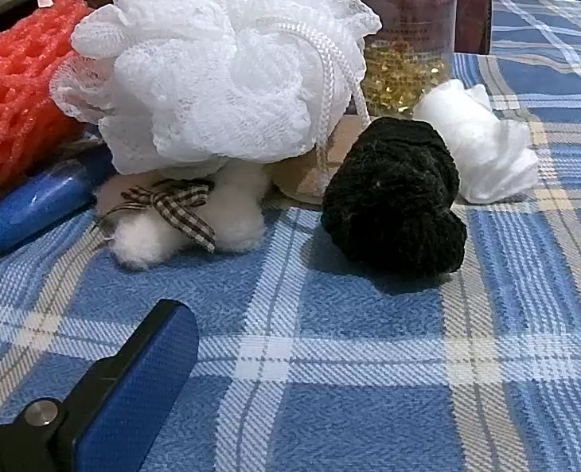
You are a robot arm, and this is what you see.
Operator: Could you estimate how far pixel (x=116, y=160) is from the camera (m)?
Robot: 0.135 meters
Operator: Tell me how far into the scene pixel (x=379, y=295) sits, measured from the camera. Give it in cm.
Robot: 12.3 centimeters
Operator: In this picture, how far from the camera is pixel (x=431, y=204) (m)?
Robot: 0.112 meters
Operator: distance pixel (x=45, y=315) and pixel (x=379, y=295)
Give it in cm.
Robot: 9.3 centimeters
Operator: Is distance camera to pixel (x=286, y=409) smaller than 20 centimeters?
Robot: yep
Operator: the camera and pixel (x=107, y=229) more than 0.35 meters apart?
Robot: nope
